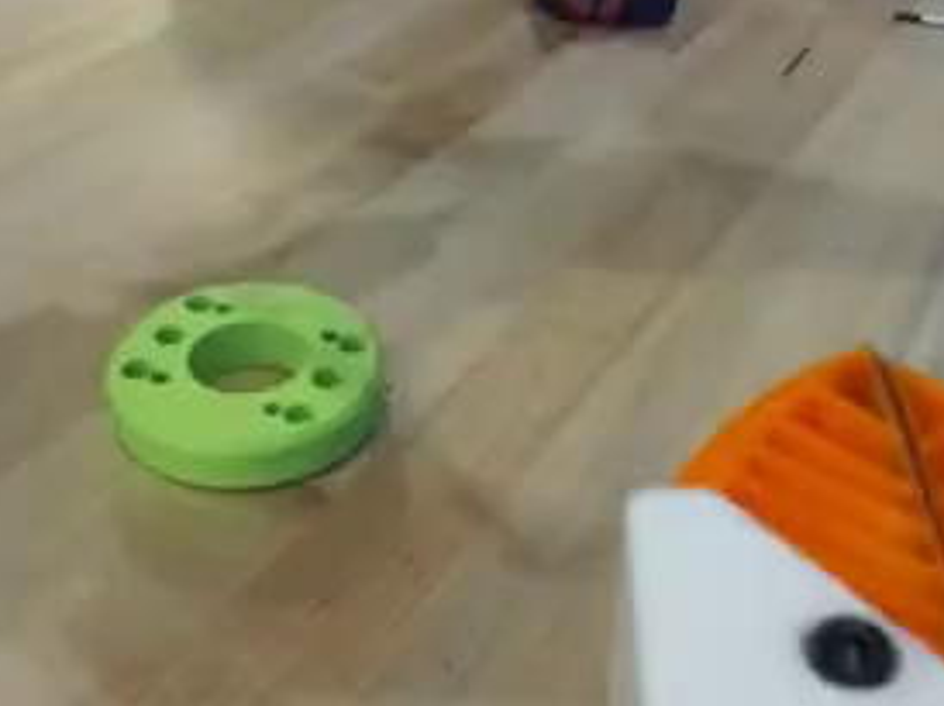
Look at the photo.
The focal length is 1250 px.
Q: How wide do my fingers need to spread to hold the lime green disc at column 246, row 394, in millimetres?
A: 86 mm
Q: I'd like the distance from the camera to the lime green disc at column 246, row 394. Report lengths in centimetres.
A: 39.8 cm
